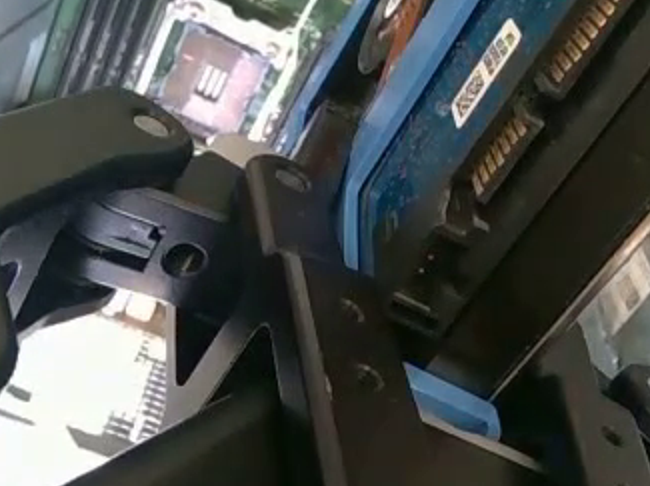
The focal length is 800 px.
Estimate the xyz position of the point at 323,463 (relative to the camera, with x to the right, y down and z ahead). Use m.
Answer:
(0.000, 0.020, 0.072)

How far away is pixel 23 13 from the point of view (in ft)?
1.302

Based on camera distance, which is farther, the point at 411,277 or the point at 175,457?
the point at 411,277

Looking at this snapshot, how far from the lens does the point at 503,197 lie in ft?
0.322

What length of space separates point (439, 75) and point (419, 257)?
0.102 ft

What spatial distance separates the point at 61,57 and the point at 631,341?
1.155 feet

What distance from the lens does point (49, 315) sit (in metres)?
0.102

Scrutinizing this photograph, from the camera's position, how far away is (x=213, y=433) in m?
0.079

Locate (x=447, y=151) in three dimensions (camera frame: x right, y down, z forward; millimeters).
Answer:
(17, -12, 106)

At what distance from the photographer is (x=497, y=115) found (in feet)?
0.319

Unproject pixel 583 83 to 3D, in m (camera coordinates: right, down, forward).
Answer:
(0.030, -0.019, 0.090)

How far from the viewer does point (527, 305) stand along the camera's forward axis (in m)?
0.103

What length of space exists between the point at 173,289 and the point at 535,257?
0.049 metres

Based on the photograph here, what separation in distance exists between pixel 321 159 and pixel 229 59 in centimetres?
32.9

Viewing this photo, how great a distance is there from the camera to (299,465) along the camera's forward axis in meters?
0.076

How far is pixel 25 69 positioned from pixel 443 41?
0.399 meters

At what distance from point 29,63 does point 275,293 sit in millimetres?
416

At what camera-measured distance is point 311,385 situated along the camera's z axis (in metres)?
0.080

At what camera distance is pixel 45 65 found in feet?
1.533

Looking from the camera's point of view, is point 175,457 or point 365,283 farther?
point 365,283
